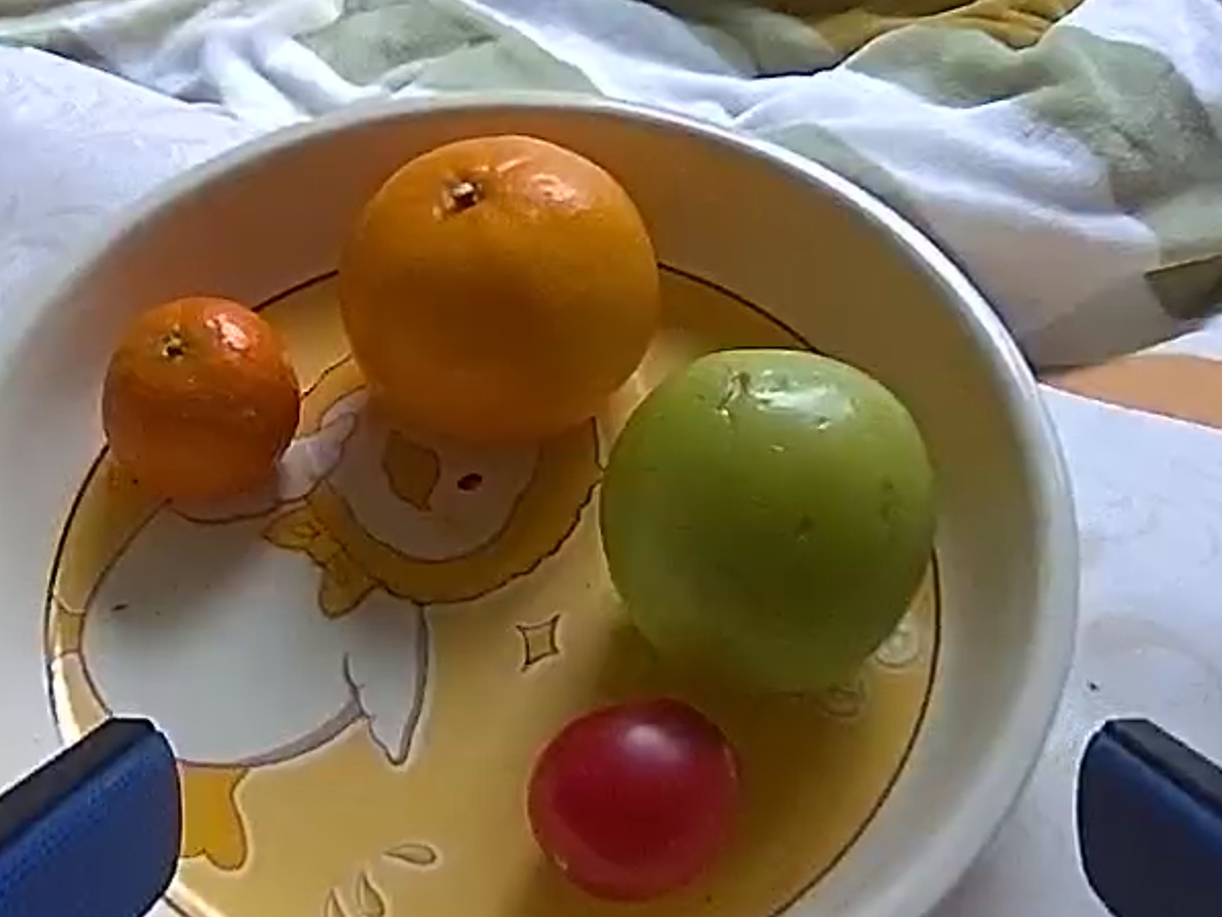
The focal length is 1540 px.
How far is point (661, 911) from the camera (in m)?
0.23
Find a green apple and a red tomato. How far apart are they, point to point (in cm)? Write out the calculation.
Green apple: pixel (774, 499), depth ≈ 22.4 cm
Red tomato: pixel (636, 786), depth ≈ 21.6 cm
Difference across the image ≈ 4.6 cm
Depth difference = 22.4 − 21.6 = 0.8 cm
Total distance = √(difference across the image² + depth difference²) = √(4.6² + 0.8²) = 4.7 cm
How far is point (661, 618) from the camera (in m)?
0.23
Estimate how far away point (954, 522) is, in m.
0.26
